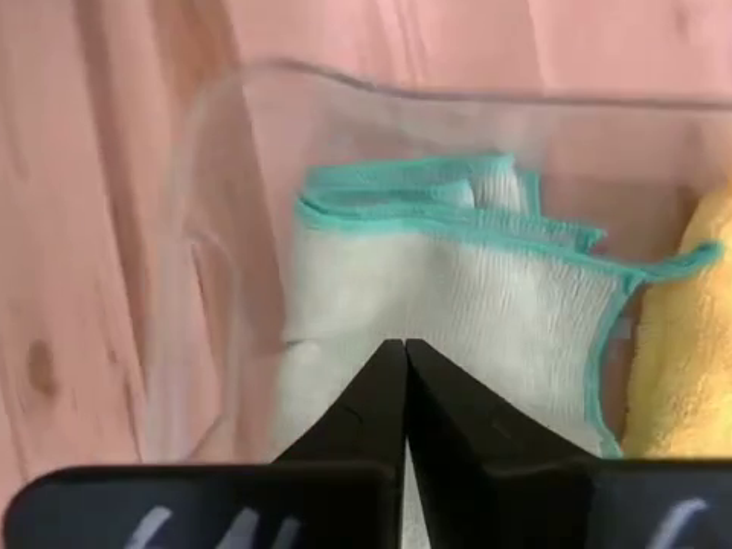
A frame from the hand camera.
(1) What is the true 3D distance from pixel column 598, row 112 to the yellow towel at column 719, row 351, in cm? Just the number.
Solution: 10.4
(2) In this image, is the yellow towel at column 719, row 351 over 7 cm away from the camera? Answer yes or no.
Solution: Yes
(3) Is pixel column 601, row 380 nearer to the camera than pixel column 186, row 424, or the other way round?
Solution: pixel column 601, row 380
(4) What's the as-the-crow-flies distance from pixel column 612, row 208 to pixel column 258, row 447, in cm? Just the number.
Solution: 20.2
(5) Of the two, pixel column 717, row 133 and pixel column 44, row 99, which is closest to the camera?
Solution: pixel column 717, row 133
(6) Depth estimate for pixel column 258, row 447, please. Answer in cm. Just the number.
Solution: 25.2
